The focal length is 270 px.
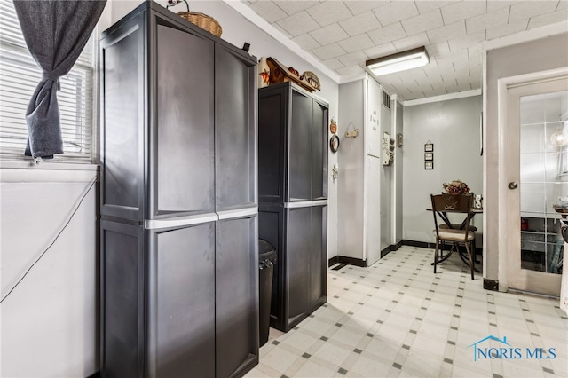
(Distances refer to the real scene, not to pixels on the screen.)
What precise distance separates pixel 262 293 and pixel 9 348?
1.46 m

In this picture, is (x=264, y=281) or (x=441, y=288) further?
(x=441, y=288)

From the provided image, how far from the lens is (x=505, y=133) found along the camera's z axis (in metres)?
3.34

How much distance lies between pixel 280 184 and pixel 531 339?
2521 millimetres

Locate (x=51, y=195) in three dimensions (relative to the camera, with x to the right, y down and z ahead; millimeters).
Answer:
(-1283, 37, 1490)

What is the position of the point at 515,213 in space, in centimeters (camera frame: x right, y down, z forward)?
(285, 30, 332)

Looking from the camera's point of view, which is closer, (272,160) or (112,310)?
(112,310)

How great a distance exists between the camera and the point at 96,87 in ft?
5.55

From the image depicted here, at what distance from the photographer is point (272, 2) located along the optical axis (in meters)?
2.61

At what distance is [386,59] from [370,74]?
2.23 feet

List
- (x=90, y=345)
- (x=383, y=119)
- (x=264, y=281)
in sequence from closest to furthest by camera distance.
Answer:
(x=90, y=345), (x=264, y=281), (x=383, y=119)

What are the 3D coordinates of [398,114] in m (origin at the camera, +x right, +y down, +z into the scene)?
(2.41, -1.56, 5.69)

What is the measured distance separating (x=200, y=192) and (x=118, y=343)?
95 cm

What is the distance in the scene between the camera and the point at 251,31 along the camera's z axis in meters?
2.82

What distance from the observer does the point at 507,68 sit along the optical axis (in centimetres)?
329

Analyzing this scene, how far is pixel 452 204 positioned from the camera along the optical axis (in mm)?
3965

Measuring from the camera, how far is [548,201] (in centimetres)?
319

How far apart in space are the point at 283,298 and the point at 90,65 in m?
2.25

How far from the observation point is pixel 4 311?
134 centimetres

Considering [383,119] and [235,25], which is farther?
[383,119]

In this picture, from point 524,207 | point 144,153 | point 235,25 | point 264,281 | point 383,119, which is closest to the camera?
point 144,153

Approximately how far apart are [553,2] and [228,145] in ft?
11.4

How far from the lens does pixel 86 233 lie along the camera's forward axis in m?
1.62
